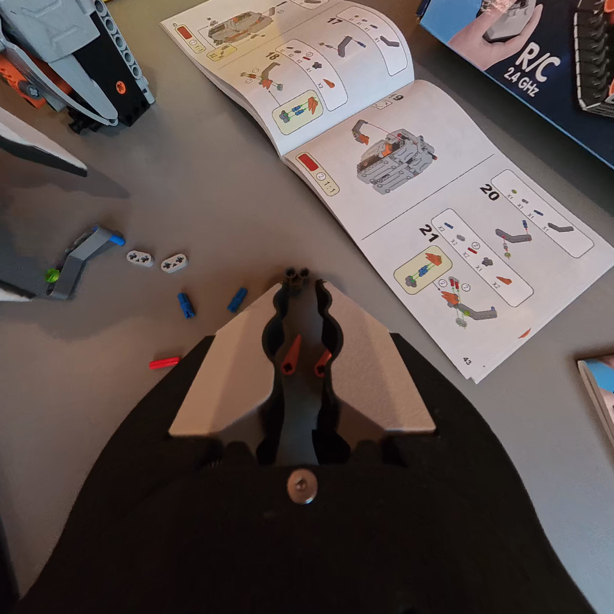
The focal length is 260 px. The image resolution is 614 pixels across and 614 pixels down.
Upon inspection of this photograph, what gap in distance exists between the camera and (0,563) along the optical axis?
0.12 m

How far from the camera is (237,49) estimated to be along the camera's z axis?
7.91 inches

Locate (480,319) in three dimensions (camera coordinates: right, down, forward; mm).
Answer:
(99, 7, 147)

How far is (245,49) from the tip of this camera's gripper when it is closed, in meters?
0.20

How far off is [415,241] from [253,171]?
0.12m

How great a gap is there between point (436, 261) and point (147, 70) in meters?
0.27

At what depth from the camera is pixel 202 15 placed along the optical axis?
221mm

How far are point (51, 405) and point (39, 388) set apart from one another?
0.01 meters

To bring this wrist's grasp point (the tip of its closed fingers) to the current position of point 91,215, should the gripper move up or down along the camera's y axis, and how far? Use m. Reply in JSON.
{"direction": "up", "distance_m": 0.048}

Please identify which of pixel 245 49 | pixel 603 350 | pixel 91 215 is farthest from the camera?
pixel 245 49

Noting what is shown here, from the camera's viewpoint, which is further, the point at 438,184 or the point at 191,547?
the point at 438,184

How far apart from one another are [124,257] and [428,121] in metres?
0.22

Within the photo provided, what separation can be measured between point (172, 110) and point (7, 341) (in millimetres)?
189

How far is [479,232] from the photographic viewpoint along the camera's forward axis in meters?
0.16

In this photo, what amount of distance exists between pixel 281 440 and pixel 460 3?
0.29 m

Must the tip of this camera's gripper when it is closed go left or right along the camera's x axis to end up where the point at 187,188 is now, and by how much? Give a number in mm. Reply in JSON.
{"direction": "left", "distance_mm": 80}

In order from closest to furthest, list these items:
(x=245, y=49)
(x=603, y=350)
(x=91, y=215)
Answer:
1. (x=603, y=350)
2. (x=91, y=215)
3. (x=245, y=49)

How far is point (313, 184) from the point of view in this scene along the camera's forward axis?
0.16 metres

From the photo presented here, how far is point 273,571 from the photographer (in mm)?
40

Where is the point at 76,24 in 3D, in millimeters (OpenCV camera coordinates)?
(-124, -152, 138)

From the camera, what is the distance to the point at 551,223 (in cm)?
16.2

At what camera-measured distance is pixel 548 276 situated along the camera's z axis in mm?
153

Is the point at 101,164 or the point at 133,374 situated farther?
the point at 101,164

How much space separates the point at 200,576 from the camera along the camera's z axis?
0.04 meters

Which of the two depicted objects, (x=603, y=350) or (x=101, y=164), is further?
(x=101, y=164)

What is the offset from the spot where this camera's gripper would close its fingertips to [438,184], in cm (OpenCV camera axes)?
(8.8, -6.7, 1.6)

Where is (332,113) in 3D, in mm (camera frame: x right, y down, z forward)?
(18, -136, 181)
